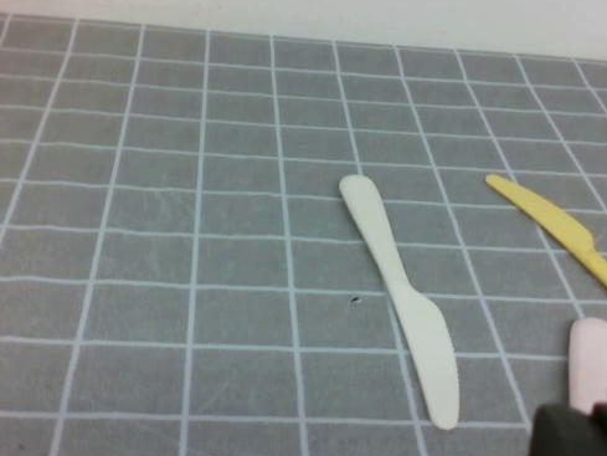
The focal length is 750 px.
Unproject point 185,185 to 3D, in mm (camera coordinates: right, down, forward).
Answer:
(-69, -25, 438)

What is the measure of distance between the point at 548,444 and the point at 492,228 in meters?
0.35

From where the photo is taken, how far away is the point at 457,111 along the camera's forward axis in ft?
1.80

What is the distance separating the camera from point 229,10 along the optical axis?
58.9cm

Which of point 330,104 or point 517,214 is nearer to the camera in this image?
point 517,214

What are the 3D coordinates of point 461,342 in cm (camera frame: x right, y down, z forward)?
(7.7, 5.6, 36.7)

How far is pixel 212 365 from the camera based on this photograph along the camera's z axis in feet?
1.10

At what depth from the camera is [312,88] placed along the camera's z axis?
0.55 meters

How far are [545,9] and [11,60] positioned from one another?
1.326ft

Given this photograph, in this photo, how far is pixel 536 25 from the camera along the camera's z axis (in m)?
0.62

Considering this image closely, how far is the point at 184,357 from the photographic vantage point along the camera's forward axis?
337mm

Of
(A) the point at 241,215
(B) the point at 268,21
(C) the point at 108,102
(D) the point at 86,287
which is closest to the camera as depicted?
(D) the point at 86,287

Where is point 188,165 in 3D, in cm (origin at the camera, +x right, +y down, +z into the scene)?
(-7.0, -3.7, 45.4)

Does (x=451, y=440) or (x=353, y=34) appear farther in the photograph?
(x=353, y=34)

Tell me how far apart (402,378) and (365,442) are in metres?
0.04

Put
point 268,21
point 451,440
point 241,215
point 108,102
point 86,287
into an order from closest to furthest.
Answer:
point 451,440 < point 86,287 < point 241,215 < point 108,102 < point 268,21

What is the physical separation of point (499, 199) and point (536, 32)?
0.22 meters

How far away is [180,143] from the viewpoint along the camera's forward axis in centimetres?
47.2

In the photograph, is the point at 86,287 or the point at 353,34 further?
the point at 353,34

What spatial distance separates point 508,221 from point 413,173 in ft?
0.22

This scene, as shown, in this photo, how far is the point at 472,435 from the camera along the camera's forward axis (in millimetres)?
324

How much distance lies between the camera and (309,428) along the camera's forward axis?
0.32 metres

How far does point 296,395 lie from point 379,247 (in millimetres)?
110
